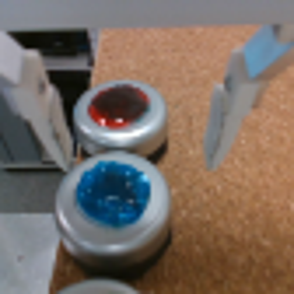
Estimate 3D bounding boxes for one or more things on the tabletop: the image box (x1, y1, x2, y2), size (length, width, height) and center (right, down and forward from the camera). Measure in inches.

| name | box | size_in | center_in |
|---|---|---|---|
| round silver metal tin | [56, 150, 172, 273] | [2.6, 2.5, 1.6] | [-0.7, 1.7, 8.8] |
| silver tin with blue gel | [56, 150, 172, 273] | [2.6, 2.5, 1.8] | [-0.7, 1.6, 8.8] |
| round silver metal tin | [74, 80, 168, 154] | [2.6, 2.3, 1.6] | [-0.7, -0.5, 10.8] |

